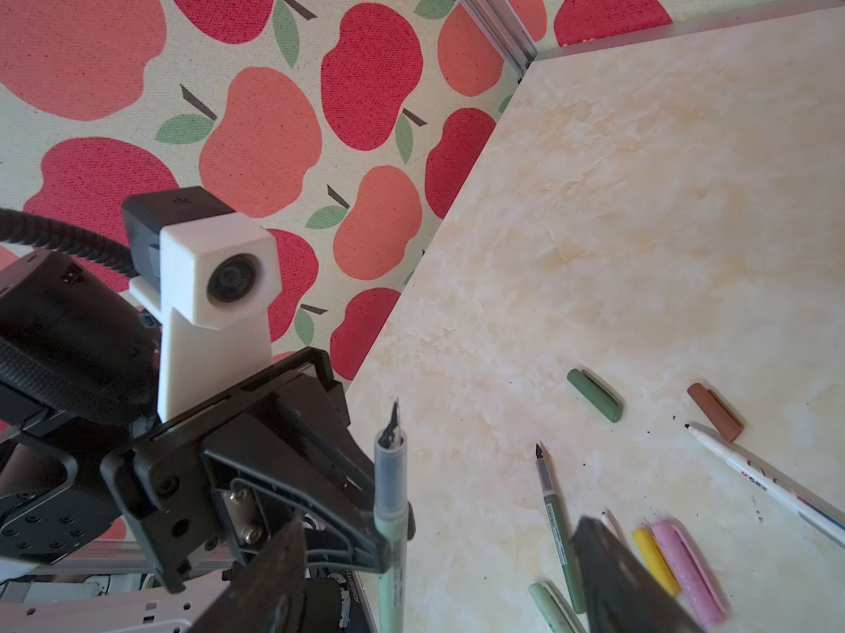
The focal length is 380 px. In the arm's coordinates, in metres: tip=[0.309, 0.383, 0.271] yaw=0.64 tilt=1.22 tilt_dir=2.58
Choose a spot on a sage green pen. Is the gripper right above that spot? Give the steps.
Sage green pen: pixel (553, 505)
Spot straight below the gripper: (713, 572)
Gap right in the image ≈ -0.102 m
Gap up in the image ≈ 0.049 m
Image right, in the arm's axes = (cos(yaw), sin(yaw)) = (cos(0.64), sin(0.64)) = (0.802, 0.597)
Image up, in the arm's axes = (-sin(yaw), cos(yaw)) = (-0.597, 0.802)
Move = gap right × image right + gap up × image up = -0.102 × (0.802, 0.597) + 0.049 × (-0.597, 0.802) = (-0.111, -0.022) m
Goal = tip + move = (0.309, 0.383) + (-0.111, -0.022) = (0.198, 0.361) m
Distance to move = √((-0.111)² + (-0.022)²) = 0.113 m
Lined up (within 0.02 m)? 0.113 ≥ 0.02, so no
